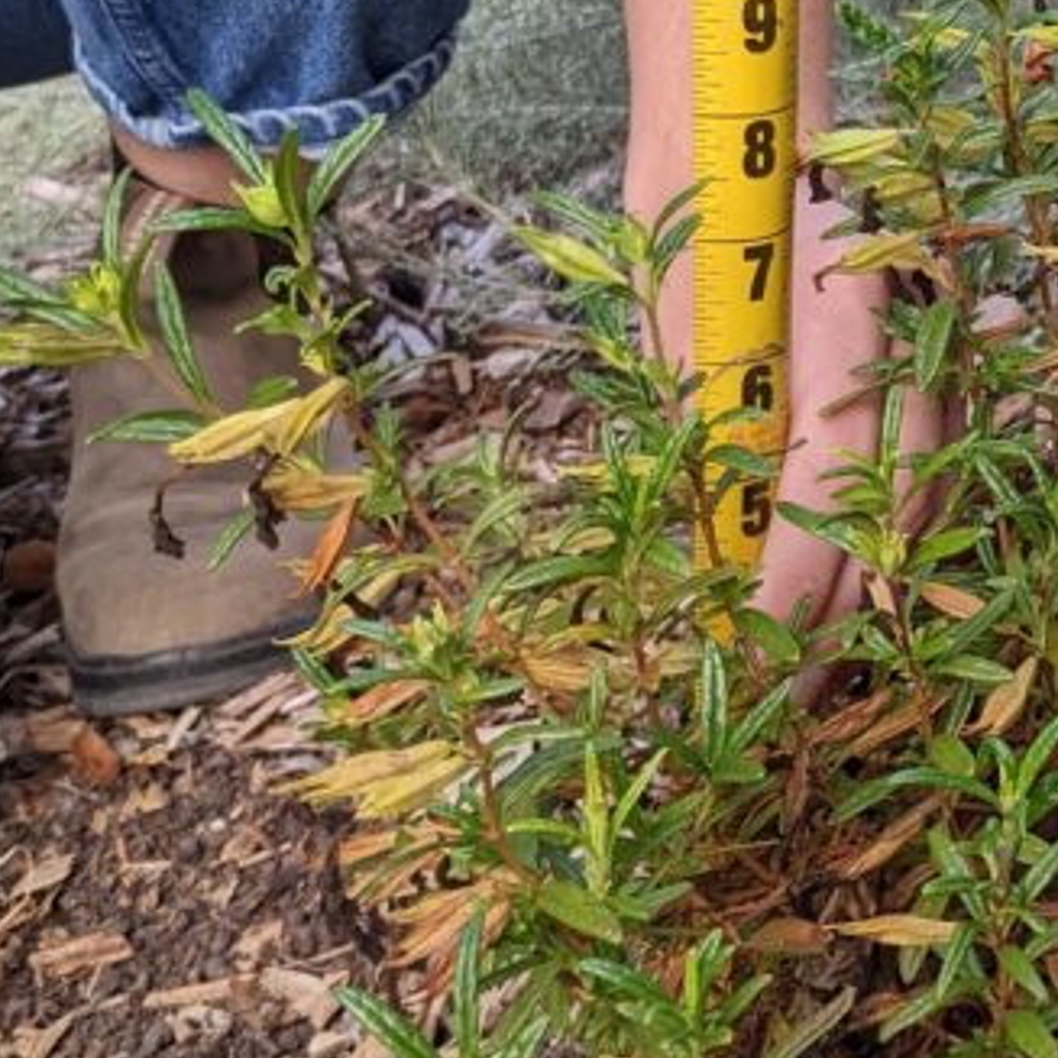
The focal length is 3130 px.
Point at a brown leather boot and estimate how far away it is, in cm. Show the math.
Location: (179, 512)
Edges: (153, 713), (208, 231)
Apparent size = sqrt((208 - 153)^2 + (713 - 231)^2) = 485 px
True size: about 13.2 cm
Distance = focal length * true size / apparent size = 3130 * 13.2 / 485 = 85.2 cm
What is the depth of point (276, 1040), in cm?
71.8
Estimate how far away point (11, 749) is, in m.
0.864
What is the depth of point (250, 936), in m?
0.753
